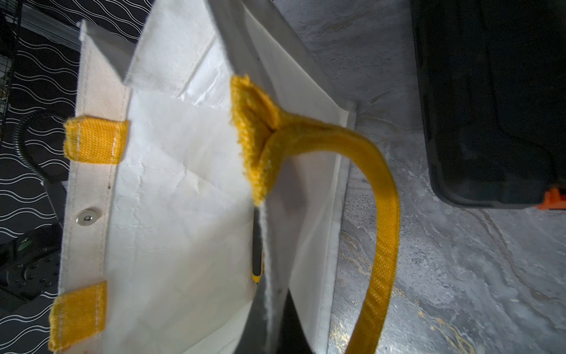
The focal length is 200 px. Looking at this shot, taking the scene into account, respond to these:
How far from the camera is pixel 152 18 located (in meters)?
0.097

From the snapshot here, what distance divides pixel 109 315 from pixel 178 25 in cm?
25.0

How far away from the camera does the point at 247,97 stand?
0.206 feet

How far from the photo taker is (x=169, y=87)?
151 mm

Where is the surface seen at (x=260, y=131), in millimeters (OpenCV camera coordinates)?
(-5, -13, 64)

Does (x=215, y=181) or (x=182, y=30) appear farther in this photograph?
(x=215, y=181)

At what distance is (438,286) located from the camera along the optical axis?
20.7 centimetres

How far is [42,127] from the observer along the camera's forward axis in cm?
55.6

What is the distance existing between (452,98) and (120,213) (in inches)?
12.42

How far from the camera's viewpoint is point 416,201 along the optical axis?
8.80 inches

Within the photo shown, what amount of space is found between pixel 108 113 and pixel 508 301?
1.248 ft

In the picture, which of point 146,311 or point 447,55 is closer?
point 447,55

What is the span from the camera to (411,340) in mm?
215

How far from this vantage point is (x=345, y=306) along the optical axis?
0.842 feet

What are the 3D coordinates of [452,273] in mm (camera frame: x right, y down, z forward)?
(179, 94, 201)

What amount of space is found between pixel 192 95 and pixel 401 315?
30.1 centimetres

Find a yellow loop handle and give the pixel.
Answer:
(379, 245)

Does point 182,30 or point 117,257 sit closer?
point 182,30
